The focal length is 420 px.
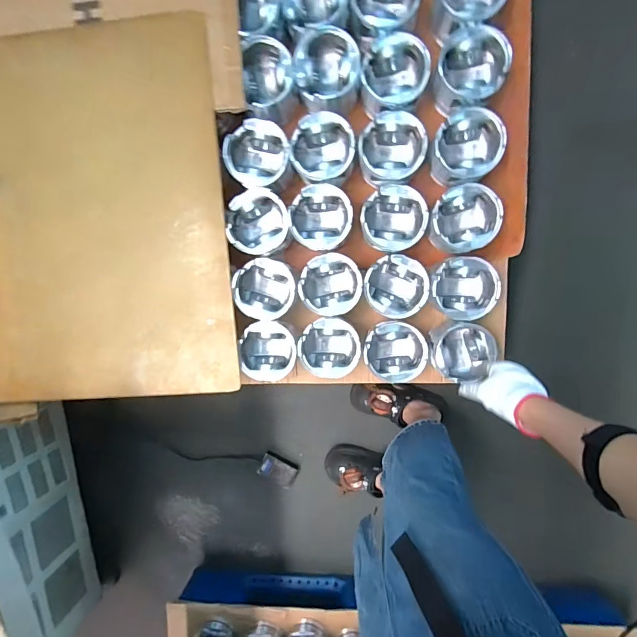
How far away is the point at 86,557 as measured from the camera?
3.808 ft

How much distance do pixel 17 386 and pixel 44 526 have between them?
475mm

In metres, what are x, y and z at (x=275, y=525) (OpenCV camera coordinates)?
(-0.132, 0.634, 1.241)

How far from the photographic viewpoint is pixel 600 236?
168.9 cm

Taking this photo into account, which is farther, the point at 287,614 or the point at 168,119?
the point at 287,614

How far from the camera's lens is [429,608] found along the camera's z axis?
466mm

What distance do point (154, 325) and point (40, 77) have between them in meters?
0.480

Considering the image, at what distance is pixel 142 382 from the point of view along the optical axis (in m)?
0.792

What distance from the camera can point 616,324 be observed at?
165.0 cm

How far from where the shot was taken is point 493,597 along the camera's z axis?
0.455 meters

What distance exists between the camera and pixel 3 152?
30.72 inches

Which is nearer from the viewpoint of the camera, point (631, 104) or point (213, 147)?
point (213, 147)

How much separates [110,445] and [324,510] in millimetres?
663

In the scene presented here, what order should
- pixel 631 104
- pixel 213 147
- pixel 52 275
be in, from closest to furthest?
pixel 213 147 < pixel 52 275 < pixel 631 104

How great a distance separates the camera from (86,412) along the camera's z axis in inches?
46.86

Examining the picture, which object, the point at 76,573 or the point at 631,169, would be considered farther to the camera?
the point at 631,169

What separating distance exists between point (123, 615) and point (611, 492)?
1832 mm

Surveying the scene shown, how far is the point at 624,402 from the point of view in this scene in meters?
1.617

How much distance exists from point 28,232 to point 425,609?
911mm

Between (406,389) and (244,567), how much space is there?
75.4 cm

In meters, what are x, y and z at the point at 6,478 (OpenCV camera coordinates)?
(-0.721, 0.371, 0.946)

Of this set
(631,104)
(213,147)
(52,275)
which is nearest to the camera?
(213,147)

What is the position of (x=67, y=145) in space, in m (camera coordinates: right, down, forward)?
(-0.471, -0.321, 0.797)
